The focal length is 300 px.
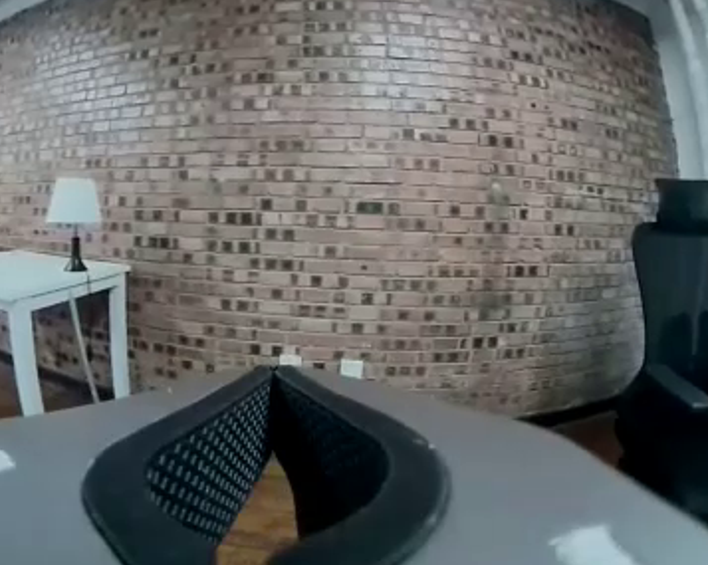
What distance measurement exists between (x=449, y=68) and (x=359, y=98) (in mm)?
431

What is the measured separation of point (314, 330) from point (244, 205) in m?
0.590

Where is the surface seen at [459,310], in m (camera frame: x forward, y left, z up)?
(1.309, -0.446, -0.123)

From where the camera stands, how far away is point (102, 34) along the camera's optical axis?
81.3 cm

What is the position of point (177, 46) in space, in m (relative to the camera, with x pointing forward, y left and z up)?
(0.910, 0.751, 1.053)

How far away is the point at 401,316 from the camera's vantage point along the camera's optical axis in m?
1.280

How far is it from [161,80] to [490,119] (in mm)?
1481

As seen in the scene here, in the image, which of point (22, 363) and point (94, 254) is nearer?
point (22, 363)

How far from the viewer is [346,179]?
1.140 m

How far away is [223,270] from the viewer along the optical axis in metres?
1.152

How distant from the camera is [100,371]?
3.842ft

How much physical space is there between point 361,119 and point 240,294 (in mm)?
876

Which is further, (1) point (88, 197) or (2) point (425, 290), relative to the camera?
(2) point (425, 290)

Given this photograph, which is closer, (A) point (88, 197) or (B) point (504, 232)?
(A) point (88, 197)

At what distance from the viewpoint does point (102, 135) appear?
0.945m

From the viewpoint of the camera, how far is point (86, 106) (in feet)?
2.929

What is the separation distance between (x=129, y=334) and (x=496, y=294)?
5.445 feet

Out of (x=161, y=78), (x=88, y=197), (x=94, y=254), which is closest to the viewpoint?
(x=88, y=197)

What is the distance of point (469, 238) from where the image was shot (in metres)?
1.253

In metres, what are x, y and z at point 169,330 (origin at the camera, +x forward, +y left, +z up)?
(1.174, 0.799, -0.243)

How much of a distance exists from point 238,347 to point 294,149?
870 mm

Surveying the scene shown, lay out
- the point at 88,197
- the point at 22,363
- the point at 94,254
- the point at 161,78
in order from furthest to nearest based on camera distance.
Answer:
the point at 94,254 > the point at 161,78 > the point at 88,197 > the point at 22,363

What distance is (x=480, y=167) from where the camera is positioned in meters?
1.200
